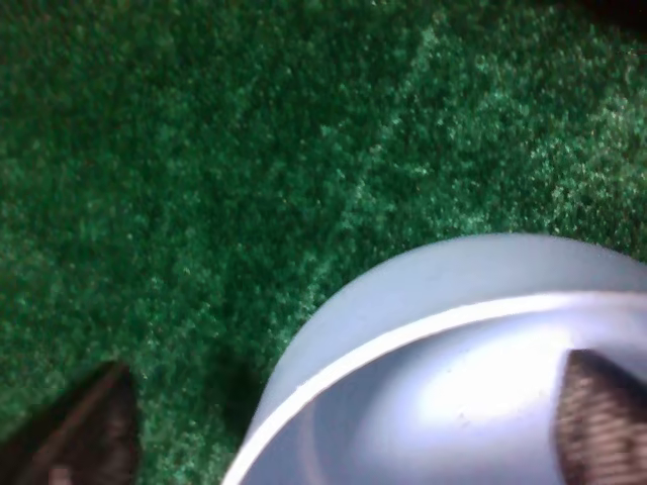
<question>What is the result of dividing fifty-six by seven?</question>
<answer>Fifty-six divided by seven is eight.</answer>
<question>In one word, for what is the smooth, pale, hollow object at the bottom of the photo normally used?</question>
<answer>Serving</answer>
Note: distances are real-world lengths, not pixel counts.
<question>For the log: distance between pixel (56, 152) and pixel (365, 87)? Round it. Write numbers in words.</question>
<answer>Seven centimetres.</answer>
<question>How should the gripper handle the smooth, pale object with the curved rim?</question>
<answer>It should grip the rim gently but firmly and keep the object level while lifting it.</answer>
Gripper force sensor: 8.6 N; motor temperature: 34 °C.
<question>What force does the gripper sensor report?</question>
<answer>The gripper force sensor reports 8.6 N.</answer>
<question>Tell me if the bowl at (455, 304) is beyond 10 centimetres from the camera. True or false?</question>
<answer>False.</answer>
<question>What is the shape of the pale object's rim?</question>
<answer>Curved, like an arc</answer>
